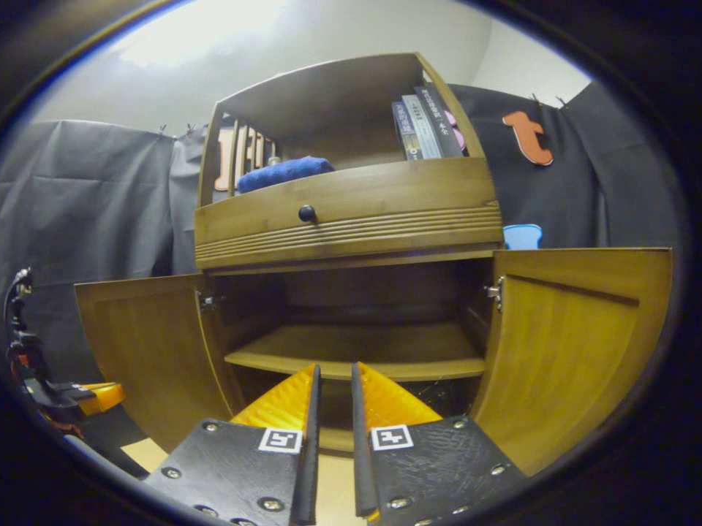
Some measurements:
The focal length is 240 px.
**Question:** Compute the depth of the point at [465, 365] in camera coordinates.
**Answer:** 34.0 cm.

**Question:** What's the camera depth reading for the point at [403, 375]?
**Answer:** 33.9 cm.

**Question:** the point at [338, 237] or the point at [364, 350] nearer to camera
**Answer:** The point at [338, 237].

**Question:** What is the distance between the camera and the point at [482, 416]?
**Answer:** 26.8 cm.

